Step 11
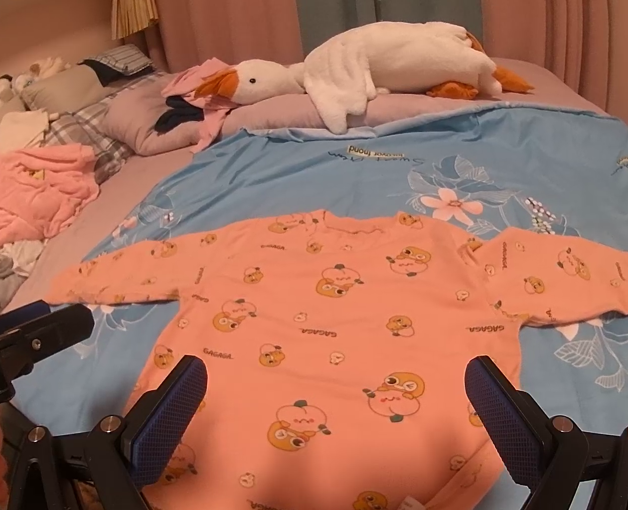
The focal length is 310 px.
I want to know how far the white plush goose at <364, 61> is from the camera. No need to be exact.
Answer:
62 cm
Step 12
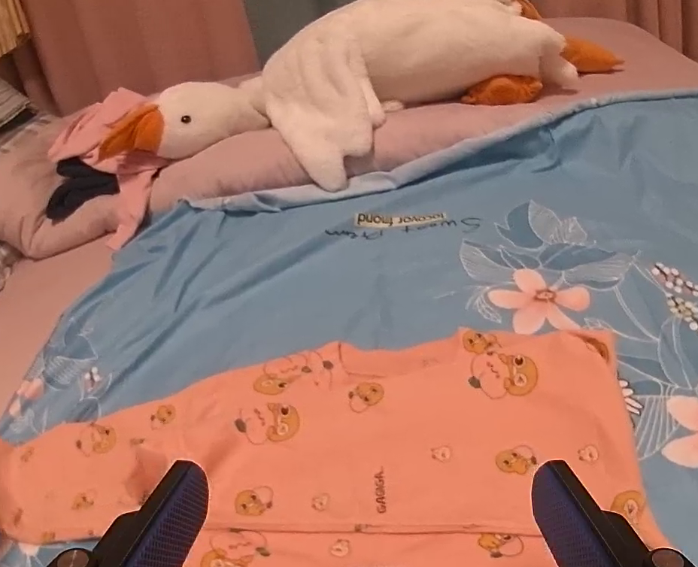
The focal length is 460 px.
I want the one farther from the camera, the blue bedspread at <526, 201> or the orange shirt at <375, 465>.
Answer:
the blue bedspread
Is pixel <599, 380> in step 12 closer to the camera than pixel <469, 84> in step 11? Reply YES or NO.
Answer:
YES
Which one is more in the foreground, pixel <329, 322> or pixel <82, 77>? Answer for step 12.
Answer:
pixel <329, 322>
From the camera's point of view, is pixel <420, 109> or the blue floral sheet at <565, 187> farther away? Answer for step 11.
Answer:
pixel <420, 109>
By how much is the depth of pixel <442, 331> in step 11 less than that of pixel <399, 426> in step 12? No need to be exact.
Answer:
5 cm
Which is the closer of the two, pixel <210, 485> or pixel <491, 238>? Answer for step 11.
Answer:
pixel <210, 485>
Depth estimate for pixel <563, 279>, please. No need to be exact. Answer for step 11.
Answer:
26 cm
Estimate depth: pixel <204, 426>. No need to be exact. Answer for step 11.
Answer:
22 cm
